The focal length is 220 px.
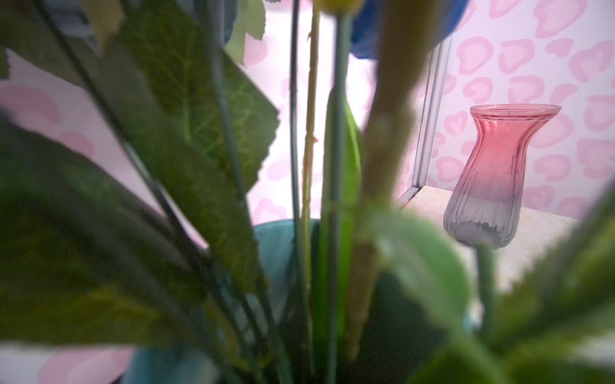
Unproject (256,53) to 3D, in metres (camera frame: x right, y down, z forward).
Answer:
(-0.040, -0.122, 0.203)

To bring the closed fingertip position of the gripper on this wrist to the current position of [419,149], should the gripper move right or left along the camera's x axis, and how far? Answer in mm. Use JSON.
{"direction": "right", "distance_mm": 347}

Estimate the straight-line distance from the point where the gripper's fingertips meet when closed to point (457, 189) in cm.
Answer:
41.9

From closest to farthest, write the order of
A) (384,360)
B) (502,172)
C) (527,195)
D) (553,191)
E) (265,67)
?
(384,360) < (265,67) < (502,172) < (553,191) < (527,195)

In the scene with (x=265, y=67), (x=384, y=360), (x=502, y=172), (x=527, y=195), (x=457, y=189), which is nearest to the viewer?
(x=384, y=360)

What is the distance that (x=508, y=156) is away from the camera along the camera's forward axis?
1.064 ft

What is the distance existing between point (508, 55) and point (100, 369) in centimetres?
79.6

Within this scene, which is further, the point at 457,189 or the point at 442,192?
the point at 442,192

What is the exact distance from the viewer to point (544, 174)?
1.618ft

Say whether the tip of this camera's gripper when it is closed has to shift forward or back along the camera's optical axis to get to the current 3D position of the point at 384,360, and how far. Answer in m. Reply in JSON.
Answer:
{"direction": "back", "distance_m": 0.022}

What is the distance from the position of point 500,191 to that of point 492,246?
90 mm

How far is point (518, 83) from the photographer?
1.558 feet

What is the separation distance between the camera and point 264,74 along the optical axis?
213 mm

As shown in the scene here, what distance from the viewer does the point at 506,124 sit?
0.996ft

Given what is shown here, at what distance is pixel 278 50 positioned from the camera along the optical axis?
0.718ft

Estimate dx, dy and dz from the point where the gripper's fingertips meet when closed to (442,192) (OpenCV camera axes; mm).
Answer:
(381, -48, 474)

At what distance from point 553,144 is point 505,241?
28.3cm

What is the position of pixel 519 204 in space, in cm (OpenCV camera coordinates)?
(36.6, 1.9, 35.6)

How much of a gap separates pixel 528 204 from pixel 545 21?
0.37m

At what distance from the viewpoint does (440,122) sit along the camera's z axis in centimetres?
59.3

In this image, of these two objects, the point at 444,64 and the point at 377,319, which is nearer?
the point at 377,319

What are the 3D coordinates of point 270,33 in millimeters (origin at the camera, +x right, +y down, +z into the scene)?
(-28, -144, 209)

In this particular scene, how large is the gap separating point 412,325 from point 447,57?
667 mm

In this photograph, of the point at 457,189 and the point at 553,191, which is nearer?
the point at 457,189

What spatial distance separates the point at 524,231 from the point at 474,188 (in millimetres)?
165

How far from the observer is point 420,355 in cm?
6.2

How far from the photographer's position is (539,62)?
446mm
